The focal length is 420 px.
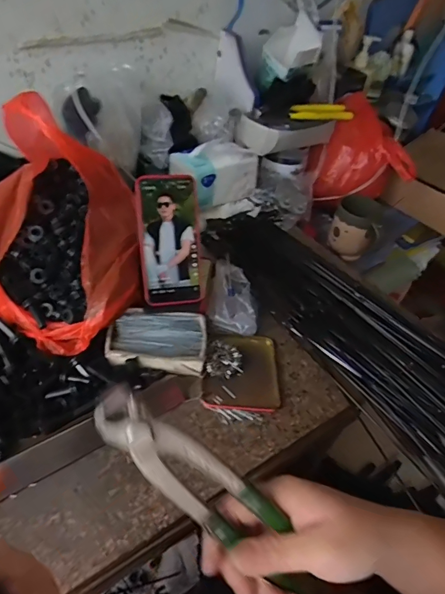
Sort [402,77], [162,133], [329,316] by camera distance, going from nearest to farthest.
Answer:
[329,316] → [162,133] → [402,77]

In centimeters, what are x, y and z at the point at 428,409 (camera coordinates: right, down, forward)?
(25.2, 14.0, 52.4)

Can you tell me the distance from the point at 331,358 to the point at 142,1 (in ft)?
2.233

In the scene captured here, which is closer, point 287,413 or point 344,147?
point 287,413

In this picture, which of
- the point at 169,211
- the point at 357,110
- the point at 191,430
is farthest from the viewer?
the point at 357,110

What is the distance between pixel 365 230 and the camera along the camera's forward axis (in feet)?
2.756

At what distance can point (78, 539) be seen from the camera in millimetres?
393

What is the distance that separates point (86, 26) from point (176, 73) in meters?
0.200

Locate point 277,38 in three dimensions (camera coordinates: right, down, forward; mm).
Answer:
(113, -536, 922)

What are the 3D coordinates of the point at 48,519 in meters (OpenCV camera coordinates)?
(-0.176, 0.225, 0.400)

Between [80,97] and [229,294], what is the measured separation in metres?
0.371

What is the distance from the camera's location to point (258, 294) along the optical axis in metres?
0.682

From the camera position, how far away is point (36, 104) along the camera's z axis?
51.0 centimetres

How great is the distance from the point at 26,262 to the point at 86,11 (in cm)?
45.3

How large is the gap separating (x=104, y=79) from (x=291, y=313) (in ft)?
1.588

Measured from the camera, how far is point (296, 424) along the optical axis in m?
0.524

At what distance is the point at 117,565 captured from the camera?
38.8cm

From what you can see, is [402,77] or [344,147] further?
[402,77]

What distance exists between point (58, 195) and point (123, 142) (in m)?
0.204

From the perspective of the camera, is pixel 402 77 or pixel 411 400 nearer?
pixel 411 400

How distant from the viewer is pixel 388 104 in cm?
123.8

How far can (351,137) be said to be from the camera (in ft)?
3.004

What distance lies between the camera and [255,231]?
2.385 feet
